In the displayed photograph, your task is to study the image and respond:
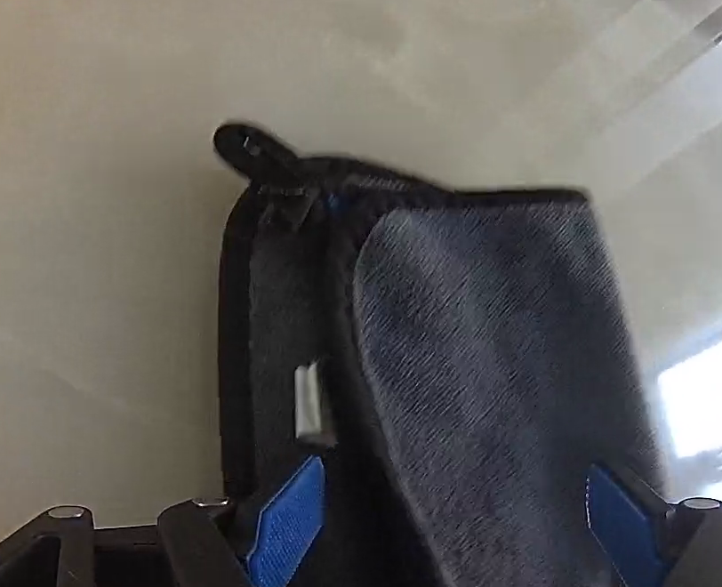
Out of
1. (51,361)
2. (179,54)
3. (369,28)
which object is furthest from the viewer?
(369,28)

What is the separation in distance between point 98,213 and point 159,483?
0.249ft

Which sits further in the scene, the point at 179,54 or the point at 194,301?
the point at 179,54

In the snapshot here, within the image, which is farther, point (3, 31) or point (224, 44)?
point (224, 44)

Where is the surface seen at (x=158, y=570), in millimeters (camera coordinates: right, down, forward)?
(-30, 39, 87)

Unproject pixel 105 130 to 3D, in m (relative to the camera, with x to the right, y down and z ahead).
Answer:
(-0.079, -0.049, 0.190)

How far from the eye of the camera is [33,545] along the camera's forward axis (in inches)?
3.22

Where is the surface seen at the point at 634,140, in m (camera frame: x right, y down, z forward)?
(0.157, -0.091, 0.359)

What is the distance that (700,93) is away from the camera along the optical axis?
1.544ft

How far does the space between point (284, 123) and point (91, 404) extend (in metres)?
0.12

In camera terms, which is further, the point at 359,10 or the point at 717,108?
the point at 717,108

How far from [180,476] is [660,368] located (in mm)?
212

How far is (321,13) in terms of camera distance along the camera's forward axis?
266mm

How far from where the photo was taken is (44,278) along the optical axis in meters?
0.16

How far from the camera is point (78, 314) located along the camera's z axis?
0.16 metres

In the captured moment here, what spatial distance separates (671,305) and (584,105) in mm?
123

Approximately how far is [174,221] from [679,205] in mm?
292

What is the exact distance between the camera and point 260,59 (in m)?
0.24

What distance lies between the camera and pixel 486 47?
1.049 feet

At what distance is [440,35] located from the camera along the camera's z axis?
0.30 m

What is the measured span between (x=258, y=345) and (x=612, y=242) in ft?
0.66

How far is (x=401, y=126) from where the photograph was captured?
0.26 metres

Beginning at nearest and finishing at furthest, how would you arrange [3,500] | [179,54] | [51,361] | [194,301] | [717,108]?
[3,500] < [51,361] < [194,301] < [179,54] < [717,108]
